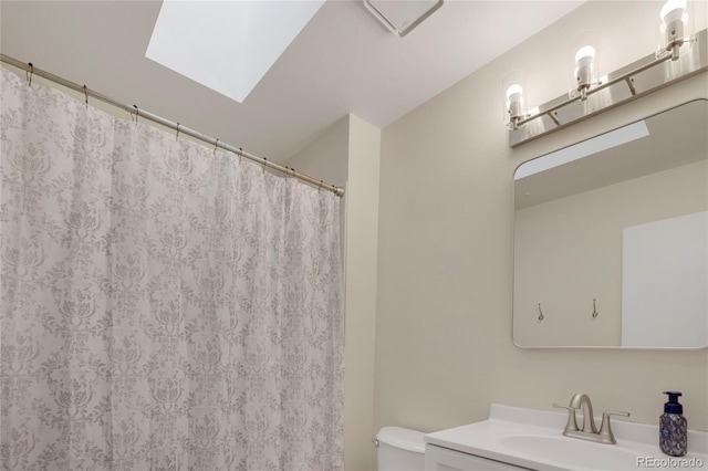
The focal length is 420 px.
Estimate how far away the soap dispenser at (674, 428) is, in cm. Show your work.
Edges: (673, 391), (673, 456)
True size ≈ 19.8 cm
Size in the image = 456 − 391 = 65 px
Depth = focal length × true size ÷ size in the image = 420 × 19.8 ÷ 65 = 127.9 cm
